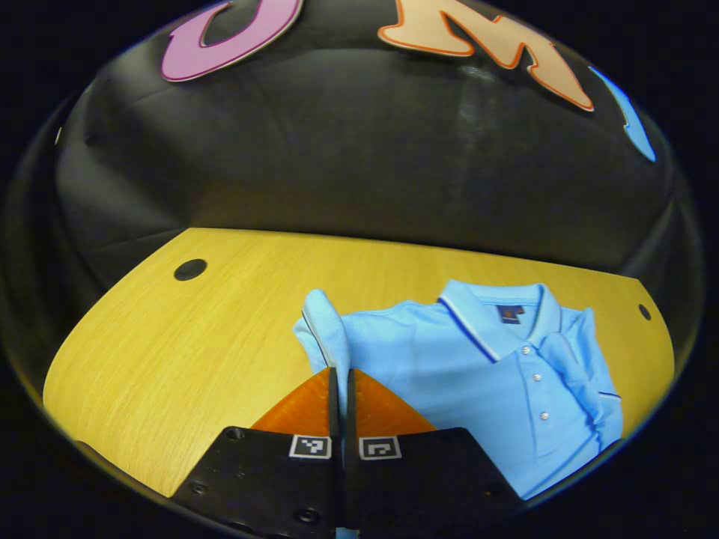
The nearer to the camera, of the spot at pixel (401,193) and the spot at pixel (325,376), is the spot at pixel (325,376).
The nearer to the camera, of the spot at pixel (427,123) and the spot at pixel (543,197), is the spot at pixel (427,123).
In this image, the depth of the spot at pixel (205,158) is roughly 26 cm.
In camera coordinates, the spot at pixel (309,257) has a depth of 31 cm.
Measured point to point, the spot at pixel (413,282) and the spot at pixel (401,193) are 13 cm apart.
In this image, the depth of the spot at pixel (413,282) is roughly 27 cm.
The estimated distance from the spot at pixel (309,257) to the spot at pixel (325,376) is 21 cm.
